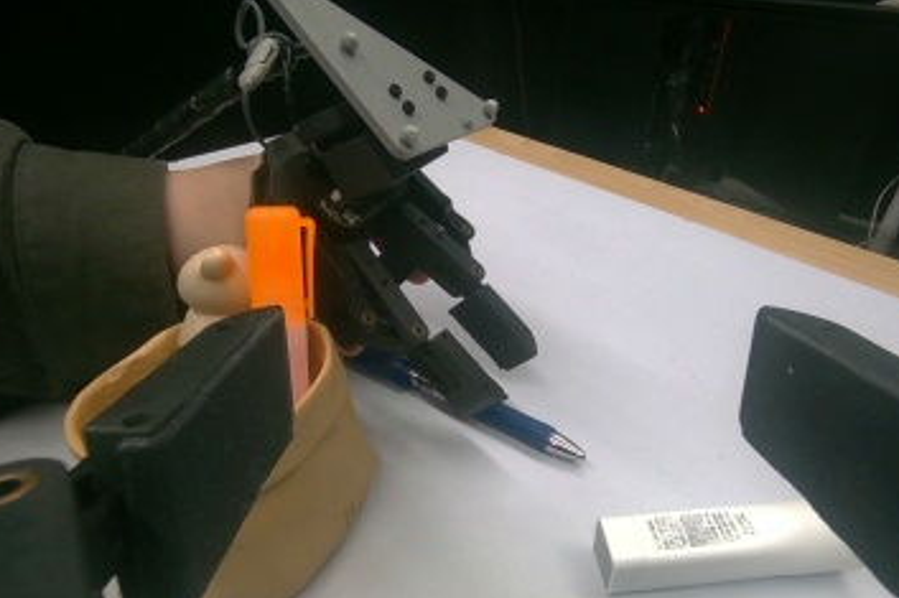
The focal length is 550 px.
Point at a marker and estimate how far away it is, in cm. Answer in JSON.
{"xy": [281, 232], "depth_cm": 16.3}
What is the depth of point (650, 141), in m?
1.815
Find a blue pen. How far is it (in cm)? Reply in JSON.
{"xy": [378, 365], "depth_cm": 28.4}
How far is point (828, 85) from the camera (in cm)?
155.4
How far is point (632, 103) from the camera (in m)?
1.502
